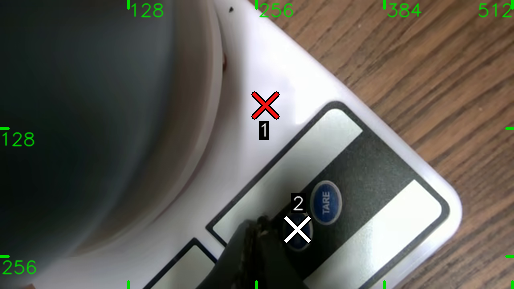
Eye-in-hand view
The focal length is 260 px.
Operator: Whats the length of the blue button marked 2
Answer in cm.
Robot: roughly 1.5 cm
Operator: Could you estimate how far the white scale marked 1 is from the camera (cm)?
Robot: roughly 9.5 cm
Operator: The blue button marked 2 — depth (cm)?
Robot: roughly 9.4 cm
